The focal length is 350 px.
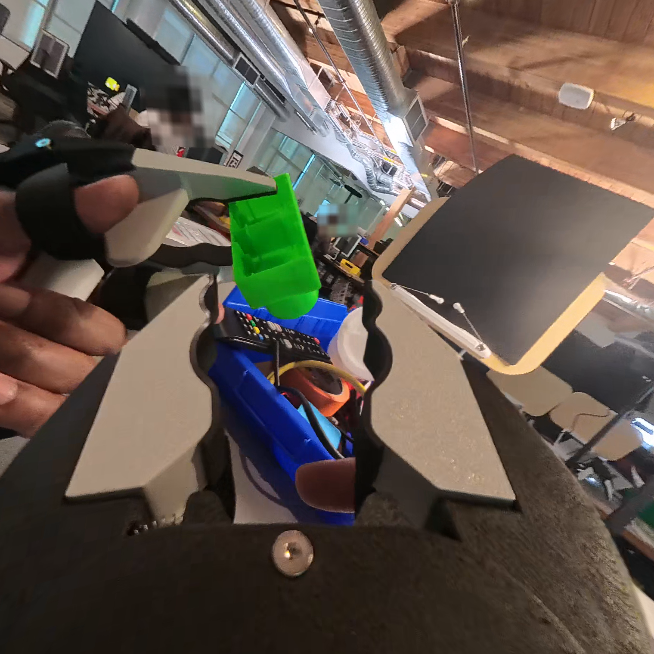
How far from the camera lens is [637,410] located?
183.8cm

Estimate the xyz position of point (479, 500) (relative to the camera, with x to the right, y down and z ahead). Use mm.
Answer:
(27, 31, 66)

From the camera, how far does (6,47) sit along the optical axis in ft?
12.19

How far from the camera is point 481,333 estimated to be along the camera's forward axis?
2.051 feet

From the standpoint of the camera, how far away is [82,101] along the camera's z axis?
273.7cm

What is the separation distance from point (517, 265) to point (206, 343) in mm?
670

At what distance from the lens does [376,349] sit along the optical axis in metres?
0.10

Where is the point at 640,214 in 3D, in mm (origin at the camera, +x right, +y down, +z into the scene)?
(546, -202, 664)

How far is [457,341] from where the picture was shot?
62.9 centimetres

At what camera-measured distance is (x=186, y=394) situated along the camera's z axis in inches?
3.04

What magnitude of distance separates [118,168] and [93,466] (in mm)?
134

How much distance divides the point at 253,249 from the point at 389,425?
10.1 centimetres

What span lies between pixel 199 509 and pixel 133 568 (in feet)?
0.04

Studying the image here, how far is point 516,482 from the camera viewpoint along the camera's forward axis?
7.0 cm

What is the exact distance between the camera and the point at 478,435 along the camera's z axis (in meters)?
0.08

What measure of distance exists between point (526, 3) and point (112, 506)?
4.33 meters

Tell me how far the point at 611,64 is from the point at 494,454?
13.479 ft

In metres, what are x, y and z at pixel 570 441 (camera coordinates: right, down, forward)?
(1.214, 0.569, 1.917)
